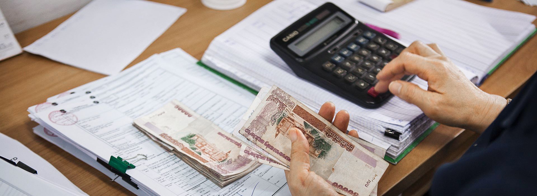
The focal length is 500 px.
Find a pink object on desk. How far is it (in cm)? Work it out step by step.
Position in the image: (384, 31)
Opposite edges: (365, 24), (399, 36)
Span in pixels = √((399 - 365)² + (36 - 24)²) = 36 px
Real span ≈ 5.7 cm
Depth = focal length × real span / span in pixels = 500 × 5.7 / 36 = 79.2 cm
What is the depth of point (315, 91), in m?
0.682
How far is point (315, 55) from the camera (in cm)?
71.1
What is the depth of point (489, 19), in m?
0.847
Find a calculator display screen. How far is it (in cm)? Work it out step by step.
Position in the image: (317, 32)
Opposite edges: (287, 47), (346, 15)
Span in pixels = √((346 - 287)² + (47 - 15)²) = 67 px
Real span ≈ 9.9 cm
Depth = focal length × real span / span in pixels = 500 × 9.9 / 67 = 73.9 cm
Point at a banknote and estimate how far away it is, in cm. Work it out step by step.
Position in the image: (197, 142)
Opposite edges: (150, 114), (248, 172)
Span in pixels = √((248 - 150)² + (172 - 114)²) = 114 px
Real span ≈ 13.8 cm
Depth = focal length × real span / span in pixels = 500 × 13.8 / 114 = 60.5 cm
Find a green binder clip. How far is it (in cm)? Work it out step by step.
Position in the image: (124, 163)
Opposite edges: (108, 164), (146, 158)
Span in pixels = √((146 - 108)² + (164 - 158)²) = 38 px
Real span ≈ 4.3 cm
Depth = focal length × real span / span in pixels = 500 × 4.3 / 38 = 56.6 cm
